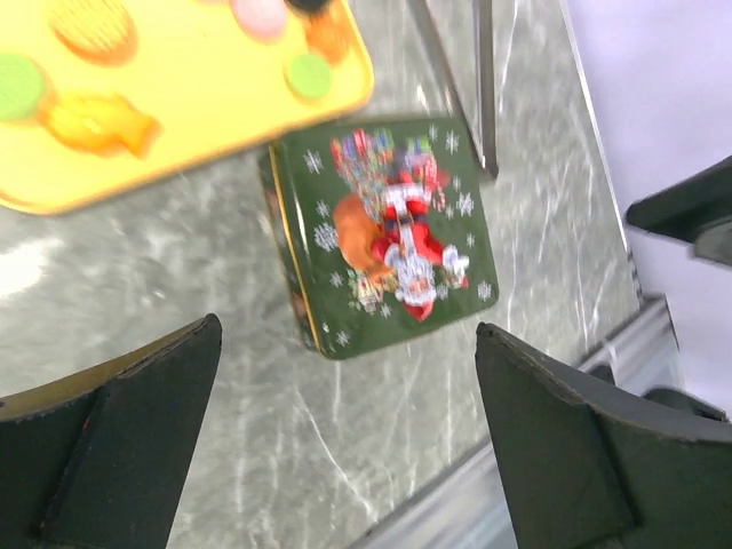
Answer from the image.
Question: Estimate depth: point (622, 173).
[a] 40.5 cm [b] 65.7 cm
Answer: [b] 65.7 cm

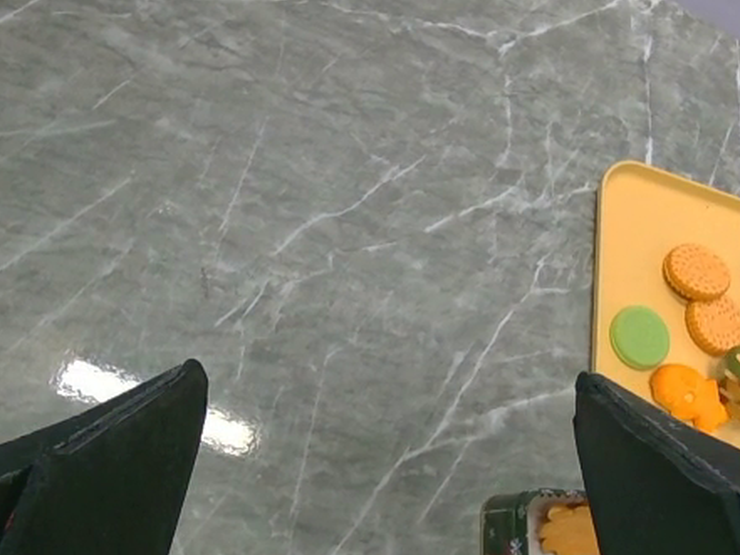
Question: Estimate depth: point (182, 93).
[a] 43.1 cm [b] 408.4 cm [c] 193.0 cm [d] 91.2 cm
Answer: [a] 43.1 cm

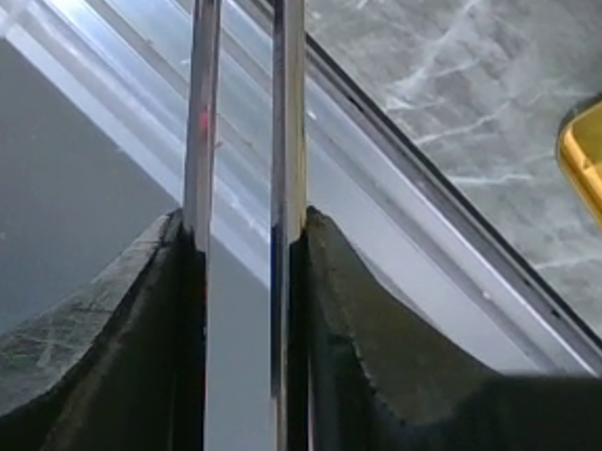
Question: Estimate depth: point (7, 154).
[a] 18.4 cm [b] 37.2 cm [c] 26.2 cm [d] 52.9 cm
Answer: [b] 37.2 cm

